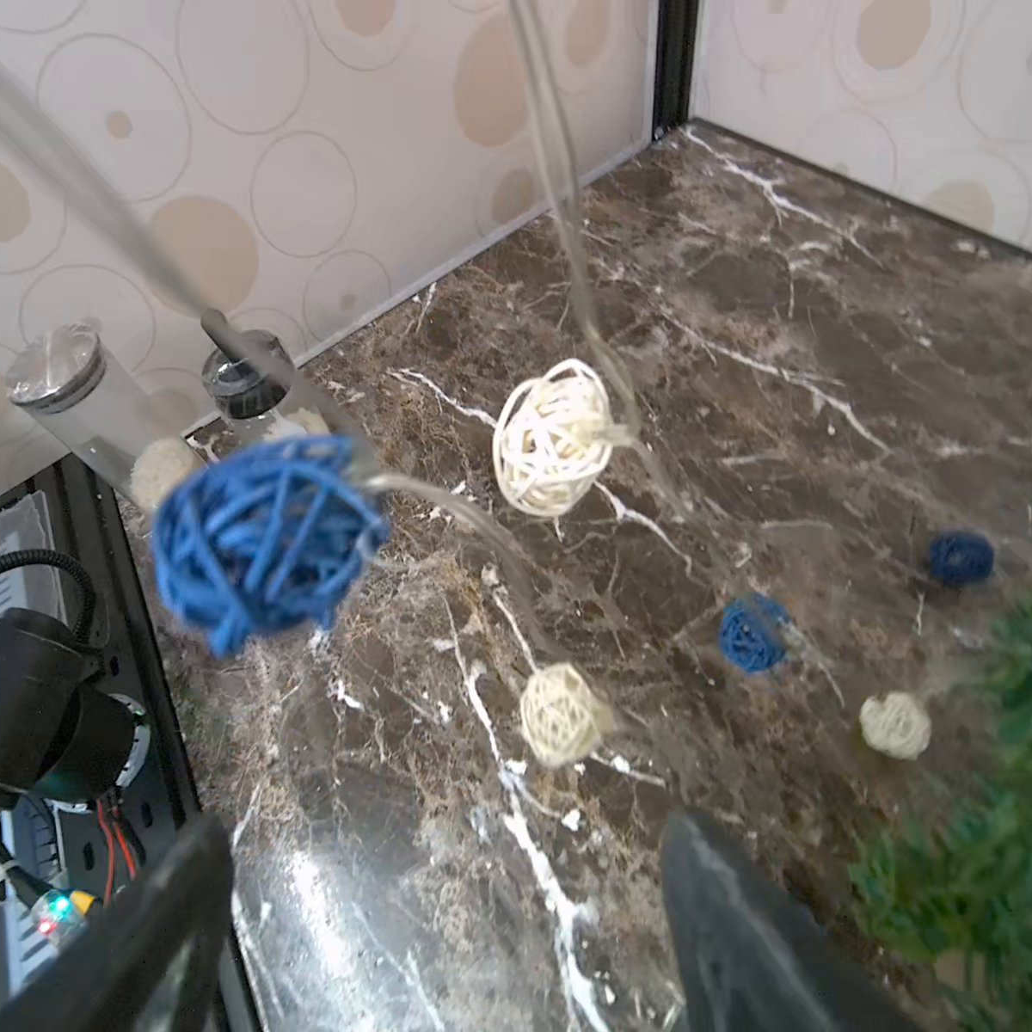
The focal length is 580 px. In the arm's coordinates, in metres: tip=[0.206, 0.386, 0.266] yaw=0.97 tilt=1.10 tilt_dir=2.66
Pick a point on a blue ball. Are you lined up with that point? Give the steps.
Blue ball: at (961, 553)
Going straight down, the gripper lands at: (558, 924)
Gap right in the image ~ 0.251 m
Gap up in the image ~ 0.167 m
Image right, in the arm's axes = (cos(yaw), sin(yaw)) = (cos(0.97), sin(0.97)) = (0.565, 0.825)
Image up, in the arm's axes = (-sin(yaw), cos(yaw)) = (-0.825, 0.565)
Move = gap right * image right + gap up * image up = 0.251 * (0.565, 0.825) + 0.167 * (-0.825, 0.565) = (0.004, 0.301) m
Goal = tip + move = (0.206, 0.386) + (0.004, 0.301) = (0.210, 0.687) m
Length of the move = sqrt(0.004**2 + 0.301**2) = 0.301 m
Lined up (within 0.02 m)? 0.301 >= 0.02, so no
